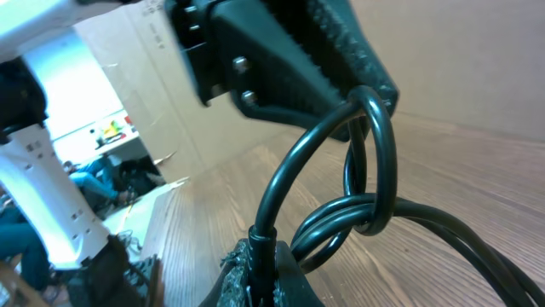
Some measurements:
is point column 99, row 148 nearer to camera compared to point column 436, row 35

No.

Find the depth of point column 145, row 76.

The depth is 0.877m.

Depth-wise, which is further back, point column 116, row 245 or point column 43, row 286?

Farther: point column 43, row 286

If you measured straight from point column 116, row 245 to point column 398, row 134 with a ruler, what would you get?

0.658m

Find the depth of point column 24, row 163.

Close to 0.325m.

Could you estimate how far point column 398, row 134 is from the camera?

It's 0.705m away.

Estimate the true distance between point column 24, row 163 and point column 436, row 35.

Approximately 0.754m.

